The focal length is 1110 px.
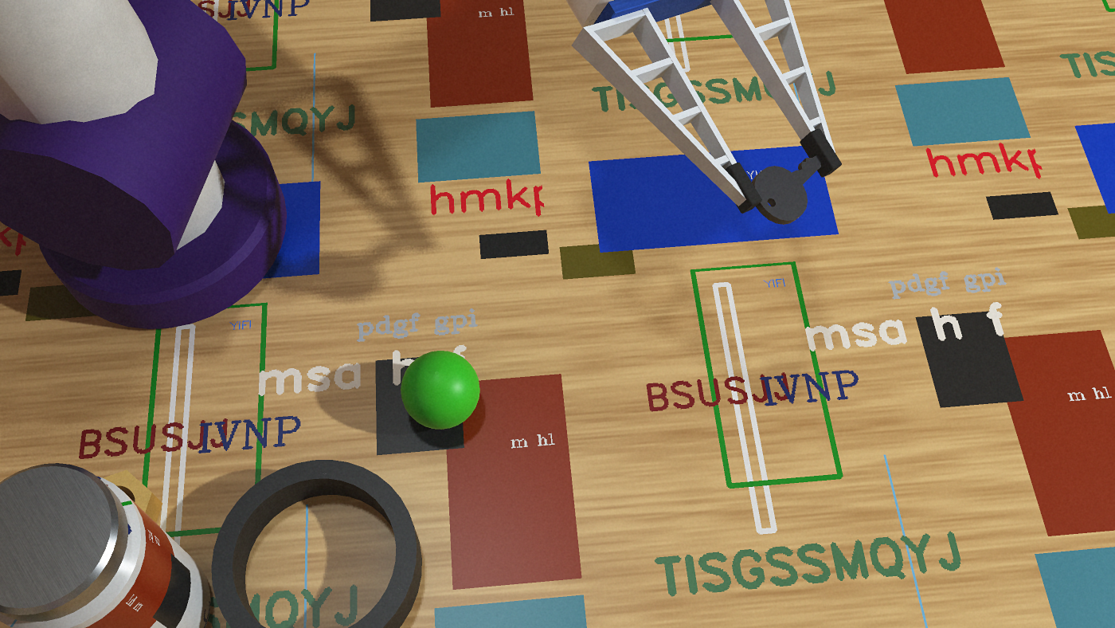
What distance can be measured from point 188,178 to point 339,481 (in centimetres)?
16.2

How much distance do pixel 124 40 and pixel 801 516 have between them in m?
0.387

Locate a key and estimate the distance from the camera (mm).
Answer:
(784,190), 475 mm

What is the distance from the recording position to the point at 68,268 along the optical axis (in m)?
0.578

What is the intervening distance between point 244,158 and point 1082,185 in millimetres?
480

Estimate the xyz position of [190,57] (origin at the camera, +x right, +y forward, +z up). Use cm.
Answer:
(-17.5, 52.8, 12.2)

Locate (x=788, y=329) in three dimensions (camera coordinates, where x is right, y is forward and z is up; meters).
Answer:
(0.125, 0.601, -0.008)

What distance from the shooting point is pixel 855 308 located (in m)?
0.608

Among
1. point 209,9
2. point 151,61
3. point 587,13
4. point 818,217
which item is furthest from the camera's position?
point 209,9

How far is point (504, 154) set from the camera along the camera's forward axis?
2.153 feet

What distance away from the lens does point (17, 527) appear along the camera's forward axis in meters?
0.419

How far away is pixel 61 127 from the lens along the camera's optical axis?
48.5 cm

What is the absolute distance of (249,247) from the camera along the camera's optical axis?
58.7 centimetres

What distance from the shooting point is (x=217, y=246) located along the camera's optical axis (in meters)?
0.585

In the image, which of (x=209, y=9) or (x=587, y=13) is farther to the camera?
(x=209, y=9)

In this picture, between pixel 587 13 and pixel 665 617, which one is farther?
pixel 665 617

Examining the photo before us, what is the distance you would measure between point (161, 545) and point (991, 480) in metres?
0.398

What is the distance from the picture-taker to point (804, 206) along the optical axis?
0.475 meters
